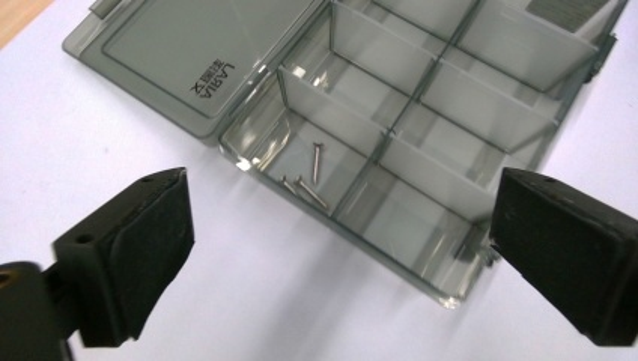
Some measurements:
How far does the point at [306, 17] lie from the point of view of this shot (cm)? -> In camera coordinates, the point at [306, 17] has a depth of 19.8 centimetres.
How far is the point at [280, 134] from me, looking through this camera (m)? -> The distance from the camera to the point at [280, 134] is 0.195 metres.
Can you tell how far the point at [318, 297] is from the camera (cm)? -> Measured from the camera, the point at [318, 297] is 17.1 centimetres away.
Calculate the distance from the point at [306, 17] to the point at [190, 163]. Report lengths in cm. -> The 3D distance between the point at [306, 17] and the point at [190, 163] comes to 11.2 centimetres.
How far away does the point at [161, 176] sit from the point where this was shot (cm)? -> The z-distance from the camera to the point at [161, 176] is 8.7 centimetres.
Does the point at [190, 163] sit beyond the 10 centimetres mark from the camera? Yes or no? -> yes
